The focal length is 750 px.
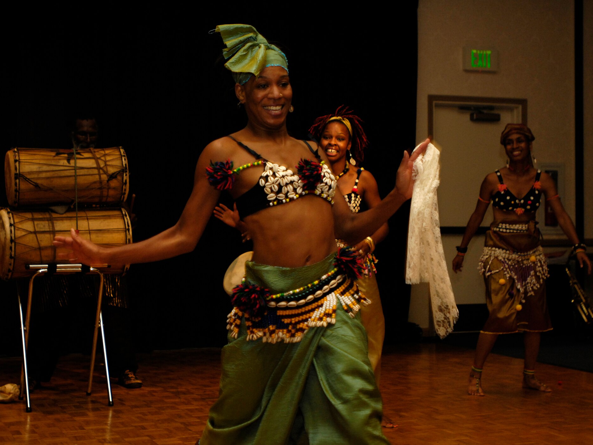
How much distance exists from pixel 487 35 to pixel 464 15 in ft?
1.16

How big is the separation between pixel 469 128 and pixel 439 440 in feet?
16.8

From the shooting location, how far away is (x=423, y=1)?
8.09 m

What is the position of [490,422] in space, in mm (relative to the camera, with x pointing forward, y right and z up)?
(4286, 1106, -1136)

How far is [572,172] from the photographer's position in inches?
344

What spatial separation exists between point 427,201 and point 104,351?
2519 millimetres

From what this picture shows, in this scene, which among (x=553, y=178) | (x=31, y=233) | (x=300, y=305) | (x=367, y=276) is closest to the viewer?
(x=300, y=305)

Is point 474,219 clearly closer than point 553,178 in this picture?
Yes

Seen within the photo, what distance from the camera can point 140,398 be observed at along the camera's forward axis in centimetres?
500

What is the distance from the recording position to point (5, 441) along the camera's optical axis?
387 cm

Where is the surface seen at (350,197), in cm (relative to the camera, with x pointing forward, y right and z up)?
(434, 31, 15)

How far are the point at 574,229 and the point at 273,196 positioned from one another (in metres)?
3.41

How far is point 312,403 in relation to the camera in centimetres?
240

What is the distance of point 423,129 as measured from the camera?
8137 mm

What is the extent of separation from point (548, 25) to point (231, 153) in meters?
7.09

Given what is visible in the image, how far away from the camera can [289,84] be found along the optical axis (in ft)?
8.83

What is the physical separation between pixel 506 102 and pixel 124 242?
5.15 metres

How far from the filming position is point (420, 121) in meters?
8.13

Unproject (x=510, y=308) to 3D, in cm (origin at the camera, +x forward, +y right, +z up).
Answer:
(518, 147, -59)

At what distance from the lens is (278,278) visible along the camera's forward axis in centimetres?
250

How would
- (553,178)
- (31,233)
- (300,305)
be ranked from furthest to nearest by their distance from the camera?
(553,178), (31,233), (300,305)

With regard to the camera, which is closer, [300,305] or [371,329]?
[300,305]

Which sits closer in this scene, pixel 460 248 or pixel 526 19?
pixel 460 248
